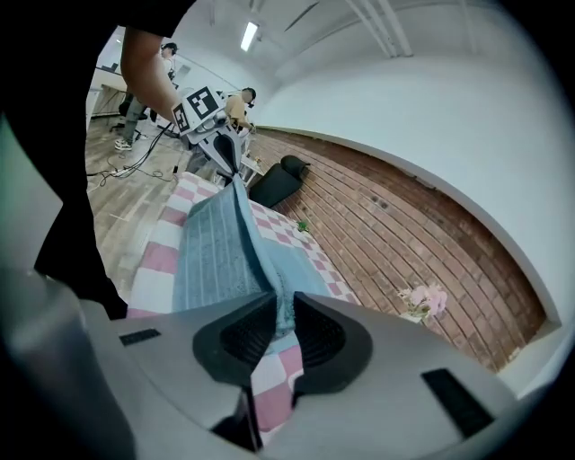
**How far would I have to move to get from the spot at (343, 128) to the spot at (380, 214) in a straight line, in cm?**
About 70.3 cm apart.

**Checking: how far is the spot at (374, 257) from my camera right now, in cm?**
The spot at (374, 257) sits about 62.2 cm away.

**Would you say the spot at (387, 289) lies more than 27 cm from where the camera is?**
yep

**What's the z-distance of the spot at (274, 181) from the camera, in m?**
Approximately 1.215 m.

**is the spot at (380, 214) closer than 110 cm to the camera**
yep

